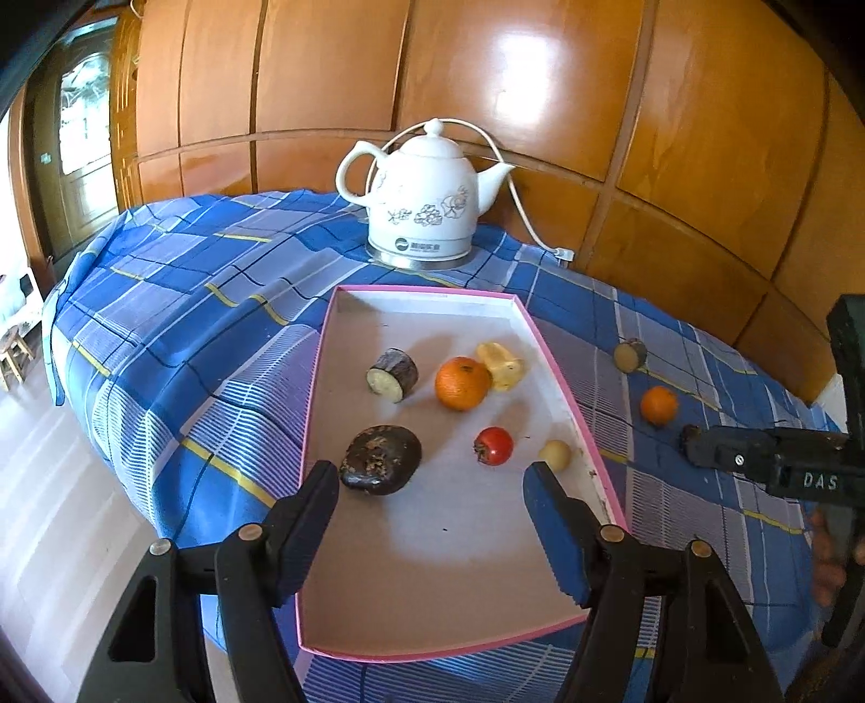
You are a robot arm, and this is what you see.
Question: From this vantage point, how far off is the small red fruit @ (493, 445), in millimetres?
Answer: 208 millimetres

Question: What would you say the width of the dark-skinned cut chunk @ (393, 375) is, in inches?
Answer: 1.3 inches

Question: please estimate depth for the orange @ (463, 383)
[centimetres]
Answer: 23.2 centimetres

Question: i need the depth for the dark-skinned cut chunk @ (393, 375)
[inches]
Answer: 9.2 inches

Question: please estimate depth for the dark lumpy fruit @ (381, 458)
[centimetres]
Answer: 18.2 centimetres

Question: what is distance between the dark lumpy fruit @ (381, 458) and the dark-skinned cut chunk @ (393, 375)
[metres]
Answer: 0.069 metres

